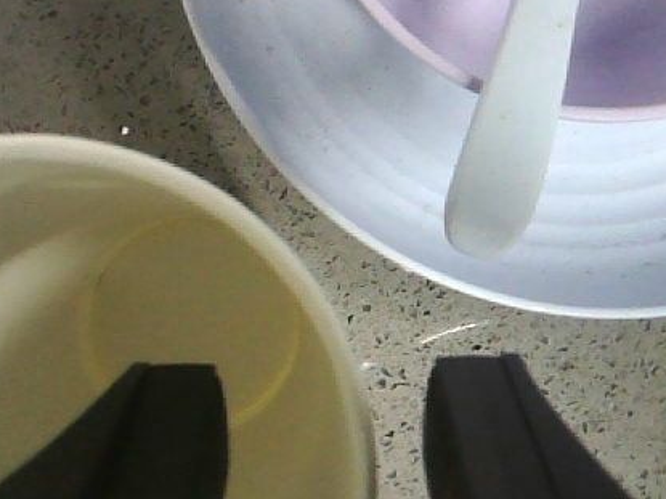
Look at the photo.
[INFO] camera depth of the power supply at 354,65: can't see any power supply
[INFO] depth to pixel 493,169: 15.3 centimeters
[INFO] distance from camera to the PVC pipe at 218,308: not found
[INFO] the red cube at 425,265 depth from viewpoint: red cube not found
